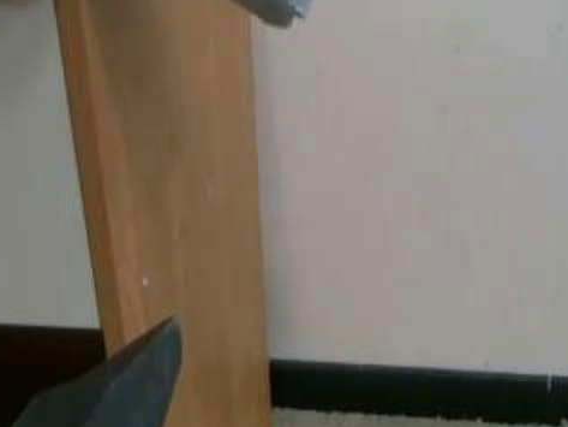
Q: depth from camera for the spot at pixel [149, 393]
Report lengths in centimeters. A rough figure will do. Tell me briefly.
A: The camera is 11 cm from the spot at pixel [149, 393].
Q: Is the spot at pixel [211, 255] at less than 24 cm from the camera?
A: No.
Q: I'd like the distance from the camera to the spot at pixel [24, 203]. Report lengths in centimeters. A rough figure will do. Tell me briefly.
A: 34 cm, roughly.
